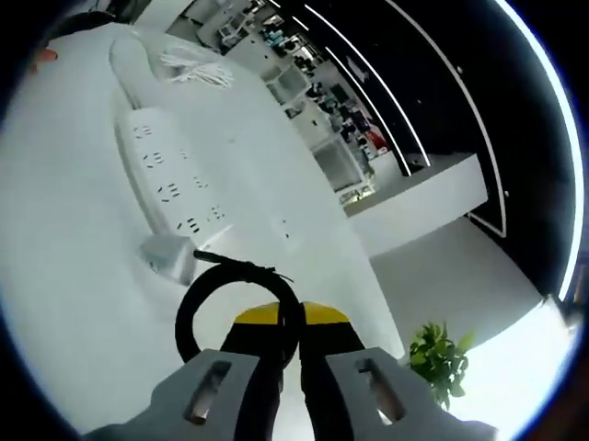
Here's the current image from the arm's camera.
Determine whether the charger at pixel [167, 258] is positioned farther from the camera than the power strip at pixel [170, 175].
no
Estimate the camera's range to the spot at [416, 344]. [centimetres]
48.2 cm
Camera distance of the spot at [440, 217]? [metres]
2.061 m
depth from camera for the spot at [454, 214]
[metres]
1.964 m
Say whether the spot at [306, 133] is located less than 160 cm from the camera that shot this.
no
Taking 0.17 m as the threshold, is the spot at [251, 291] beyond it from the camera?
yes
